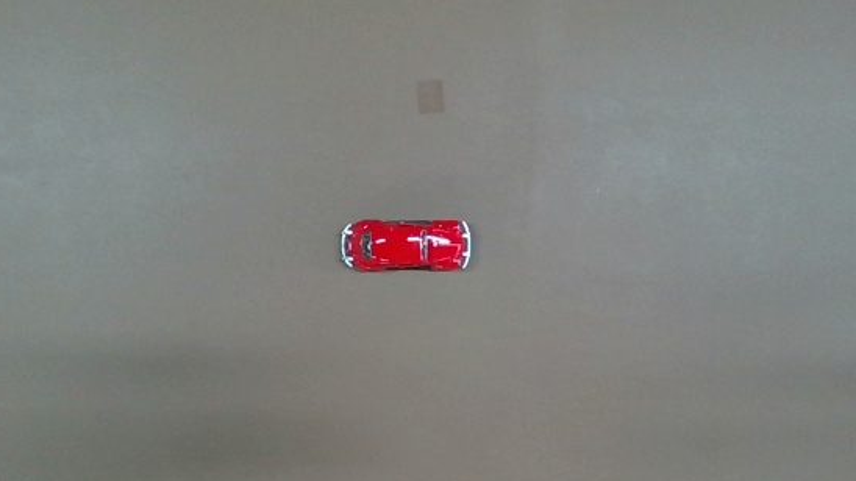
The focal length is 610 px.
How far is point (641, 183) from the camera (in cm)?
56.9
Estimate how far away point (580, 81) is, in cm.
55.5
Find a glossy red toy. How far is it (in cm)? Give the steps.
Position in the image: (375, 245)
Edges: (341, 245), (470, 245)
Size in the image = 470 - 341 = 129 px
Physical size ≈ 11.9 cm
Depth = focal length · physical size / size in the image = 610 · 11.9 / 129 = 56.3 cm
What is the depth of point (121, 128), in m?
0.55
